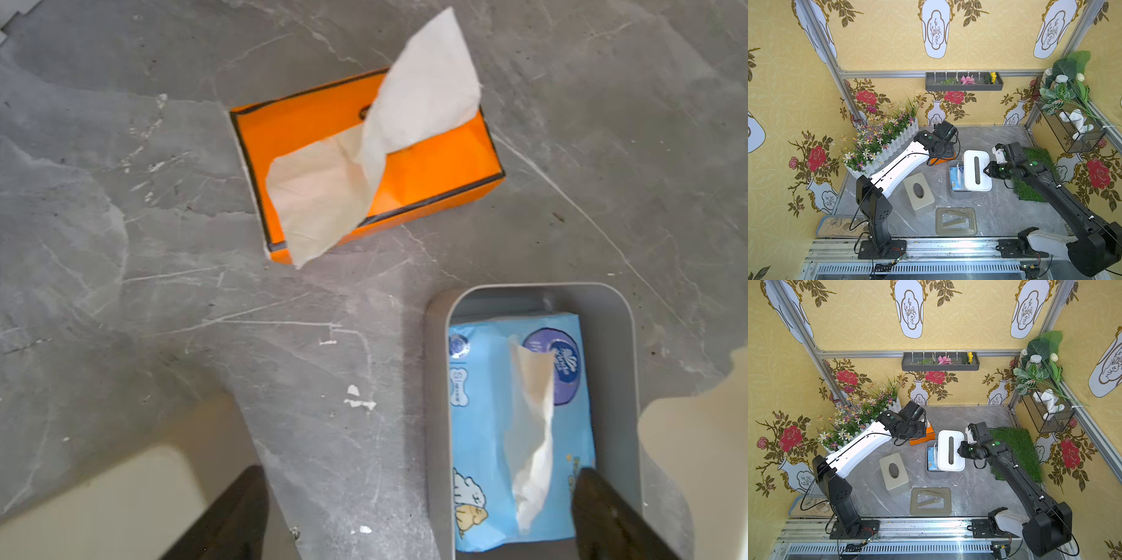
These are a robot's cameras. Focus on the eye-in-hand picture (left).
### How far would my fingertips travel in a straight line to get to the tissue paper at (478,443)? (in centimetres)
17.5 cm

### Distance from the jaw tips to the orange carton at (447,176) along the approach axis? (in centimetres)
18.2 cm

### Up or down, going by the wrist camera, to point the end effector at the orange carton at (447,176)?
up

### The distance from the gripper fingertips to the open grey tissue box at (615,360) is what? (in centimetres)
21.8 cm

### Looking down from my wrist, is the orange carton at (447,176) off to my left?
no

